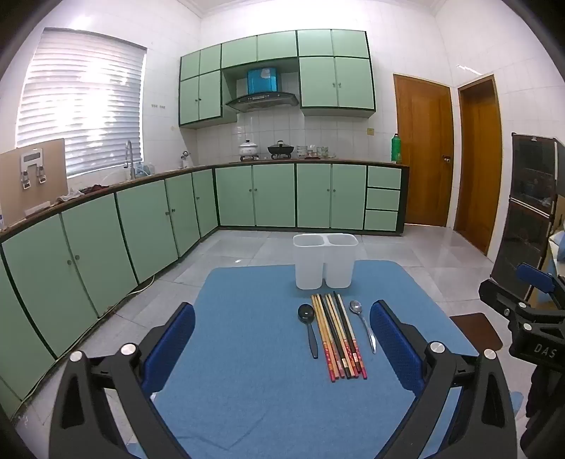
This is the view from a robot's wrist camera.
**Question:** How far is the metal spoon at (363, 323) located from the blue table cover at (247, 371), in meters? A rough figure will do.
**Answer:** approx 0.24 m

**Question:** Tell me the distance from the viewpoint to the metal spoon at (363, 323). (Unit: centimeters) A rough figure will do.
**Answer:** It's about 40 cm away.

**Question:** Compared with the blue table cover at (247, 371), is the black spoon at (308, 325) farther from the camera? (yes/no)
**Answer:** yes

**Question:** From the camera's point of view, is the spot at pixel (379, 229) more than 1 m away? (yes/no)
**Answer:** yes

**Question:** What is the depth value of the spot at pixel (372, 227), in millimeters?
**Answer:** The spot at pixel (372, 227) sits about 2170 mm away.

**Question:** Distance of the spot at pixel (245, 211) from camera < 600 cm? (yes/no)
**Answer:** yes

